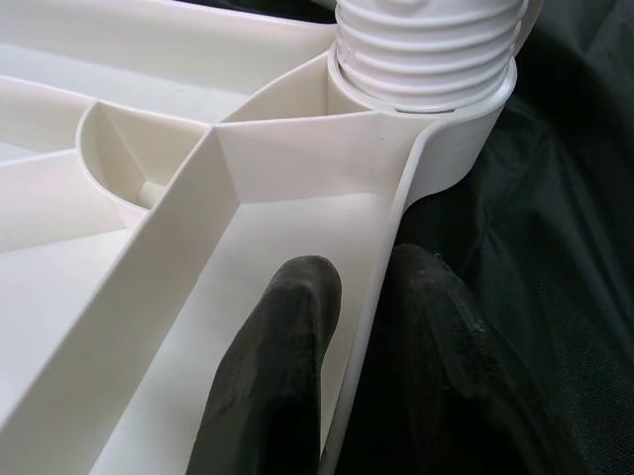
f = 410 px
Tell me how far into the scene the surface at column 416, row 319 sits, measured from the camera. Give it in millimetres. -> Depth: 71 mm.
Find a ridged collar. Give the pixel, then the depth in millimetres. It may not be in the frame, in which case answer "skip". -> column 427, row 49, 104 mm
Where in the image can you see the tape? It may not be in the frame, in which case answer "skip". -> skip
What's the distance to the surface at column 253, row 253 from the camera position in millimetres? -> The camera is 137 mm from the surface at column 253, row 253.
